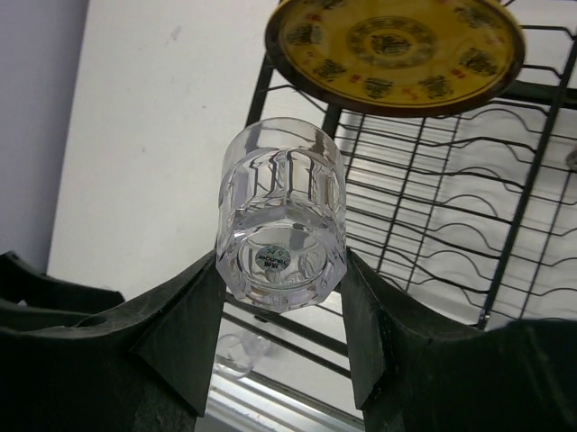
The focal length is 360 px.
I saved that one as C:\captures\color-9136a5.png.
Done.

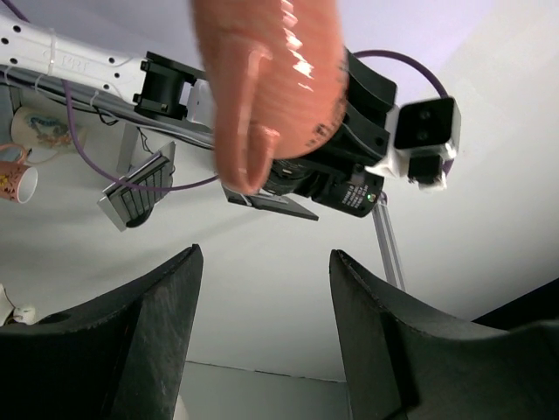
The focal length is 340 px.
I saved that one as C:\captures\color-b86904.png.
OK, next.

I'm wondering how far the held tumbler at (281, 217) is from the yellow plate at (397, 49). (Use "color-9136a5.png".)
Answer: 16.0 cm
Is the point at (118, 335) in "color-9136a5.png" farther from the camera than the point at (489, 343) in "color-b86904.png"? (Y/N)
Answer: Y
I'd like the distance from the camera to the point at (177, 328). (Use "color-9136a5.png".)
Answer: 9.1 cm
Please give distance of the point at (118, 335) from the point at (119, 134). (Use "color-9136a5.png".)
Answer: 72.1 cm
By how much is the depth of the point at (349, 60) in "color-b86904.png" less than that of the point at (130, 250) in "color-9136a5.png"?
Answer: 45.7 cm
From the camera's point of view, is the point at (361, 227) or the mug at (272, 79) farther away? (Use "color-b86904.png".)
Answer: the point at (361, 227)
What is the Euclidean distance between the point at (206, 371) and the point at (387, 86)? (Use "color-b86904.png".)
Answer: 242.8 cm
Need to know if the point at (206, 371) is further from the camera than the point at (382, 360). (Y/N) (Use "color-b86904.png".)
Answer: Y
